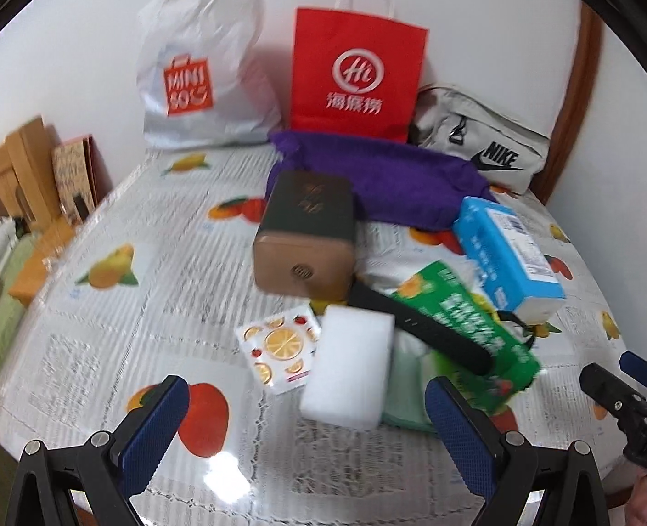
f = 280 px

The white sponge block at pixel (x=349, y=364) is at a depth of 171 millimeters.
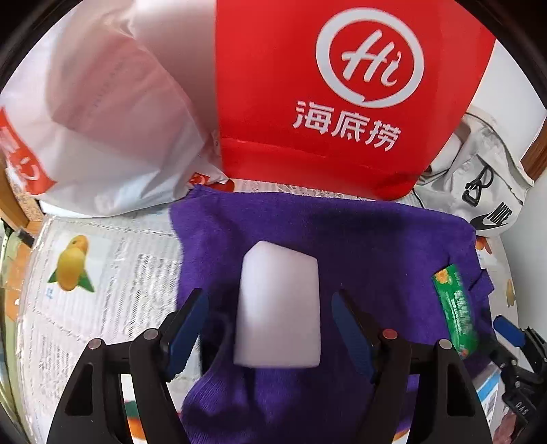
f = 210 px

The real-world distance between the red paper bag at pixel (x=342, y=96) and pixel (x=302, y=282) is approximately 142 millimeters.
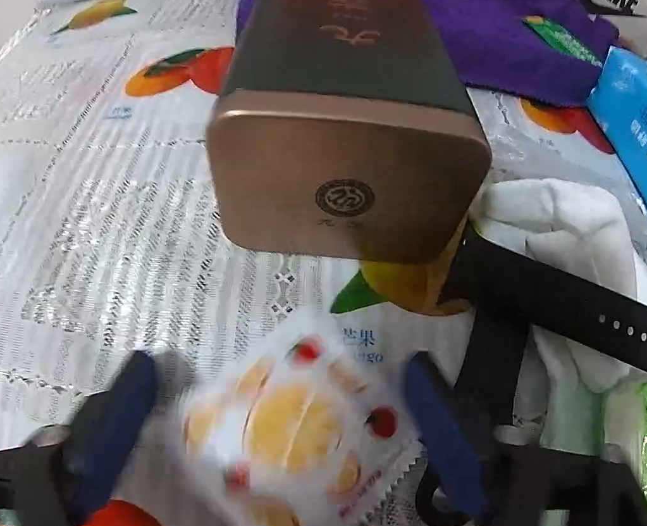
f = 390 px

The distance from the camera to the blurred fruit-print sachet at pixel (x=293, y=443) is 106 millimeters.
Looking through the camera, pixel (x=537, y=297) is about 117 millimeters away.
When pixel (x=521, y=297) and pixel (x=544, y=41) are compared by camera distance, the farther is pixel (x=544, y=41).
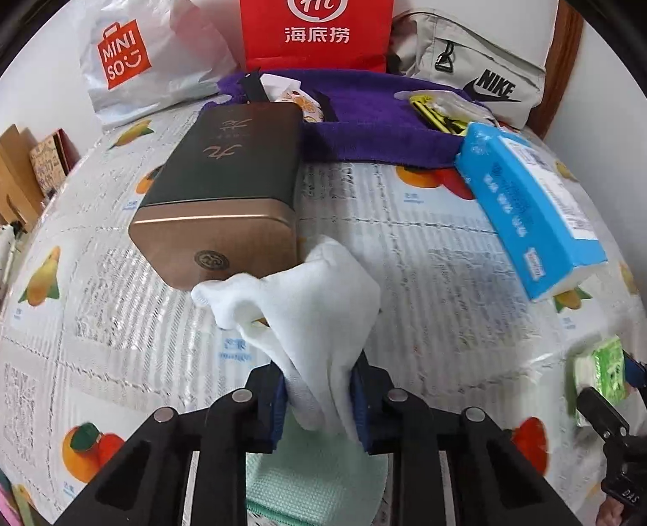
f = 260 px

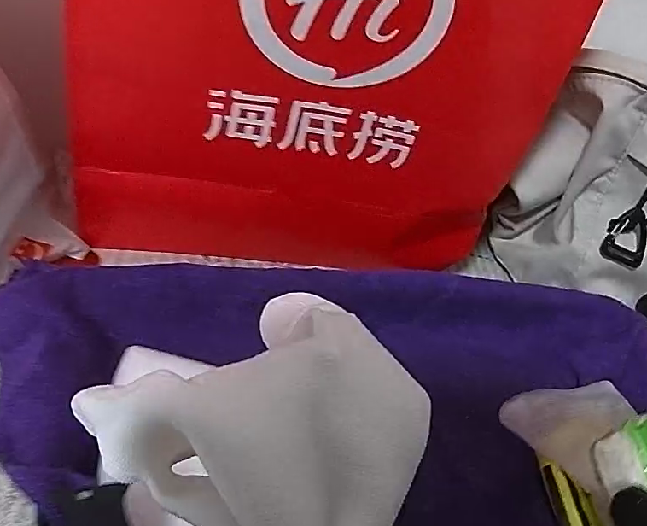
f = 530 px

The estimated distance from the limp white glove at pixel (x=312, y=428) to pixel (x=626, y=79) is 280 millimeters.
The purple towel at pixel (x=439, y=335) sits 278 millimeters from the camera.
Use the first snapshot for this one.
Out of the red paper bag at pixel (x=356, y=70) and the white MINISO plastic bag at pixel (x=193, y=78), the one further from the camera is the red paper bag.
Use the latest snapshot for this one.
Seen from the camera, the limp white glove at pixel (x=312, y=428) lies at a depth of 95 millimeters.
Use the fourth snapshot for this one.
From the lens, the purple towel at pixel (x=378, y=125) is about 193 millimeters away.
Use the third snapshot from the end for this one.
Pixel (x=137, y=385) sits 92 millimeters from the camera.
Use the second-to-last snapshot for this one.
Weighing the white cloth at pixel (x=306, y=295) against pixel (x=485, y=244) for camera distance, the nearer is the white cloth at pixel (x=306, y=295).
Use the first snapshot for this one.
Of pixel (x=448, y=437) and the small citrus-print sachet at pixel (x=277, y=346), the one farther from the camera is the small citrus-print sachet at pixel (x=277, y=346).
